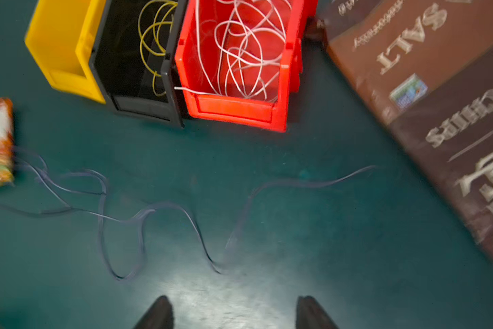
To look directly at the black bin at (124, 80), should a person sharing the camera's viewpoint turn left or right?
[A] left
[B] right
[A] left
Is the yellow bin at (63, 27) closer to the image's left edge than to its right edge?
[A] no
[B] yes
[B] yes
